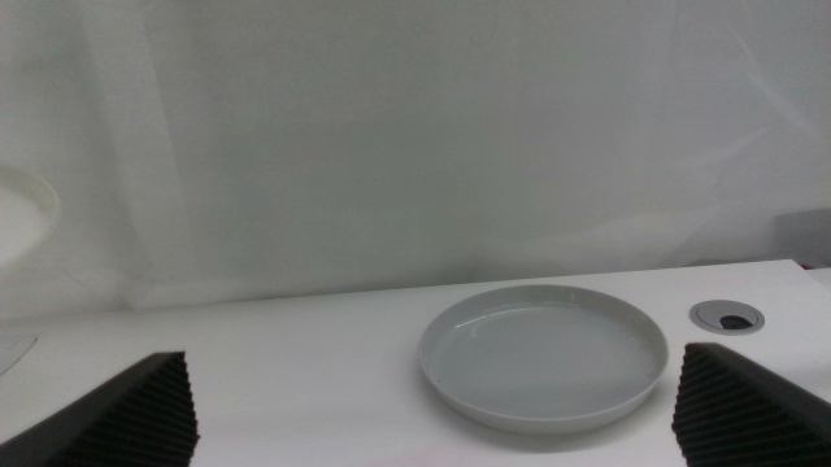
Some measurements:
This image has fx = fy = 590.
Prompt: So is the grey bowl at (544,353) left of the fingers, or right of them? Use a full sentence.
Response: The side of the gripper that the grey bowl at (544,353) is on is the right.

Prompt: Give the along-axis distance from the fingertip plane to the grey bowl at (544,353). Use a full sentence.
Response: The approach-axis offset between the TCP and the grey bowl at (544,353) is 30.5 centimeters.

